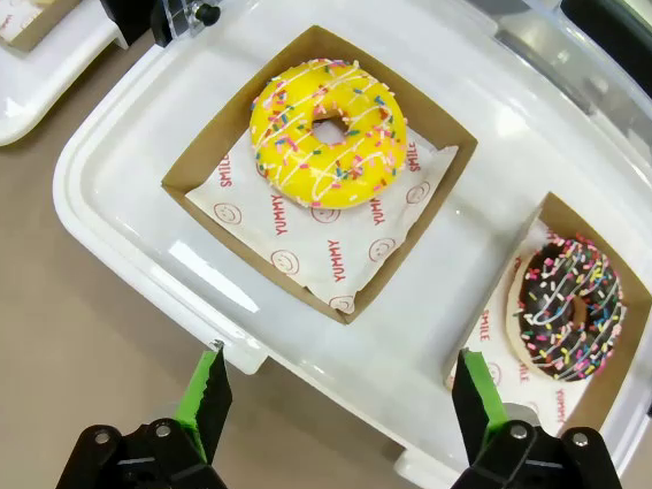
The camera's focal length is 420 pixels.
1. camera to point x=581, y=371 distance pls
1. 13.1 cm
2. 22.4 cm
2
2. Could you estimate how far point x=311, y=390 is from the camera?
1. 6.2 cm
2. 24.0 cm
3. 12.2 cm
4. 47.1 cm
2
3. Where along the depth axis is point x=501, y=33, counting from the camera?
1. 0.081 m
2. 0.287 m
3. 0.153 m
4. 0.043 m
2
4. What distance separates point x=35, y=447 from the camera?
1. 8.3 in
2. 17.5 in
1
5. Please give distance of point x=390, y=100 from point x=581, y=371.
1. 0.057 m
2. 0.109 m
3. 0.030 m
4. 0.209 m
4
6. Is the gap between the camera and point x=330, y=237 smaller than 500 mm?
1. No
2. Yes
2
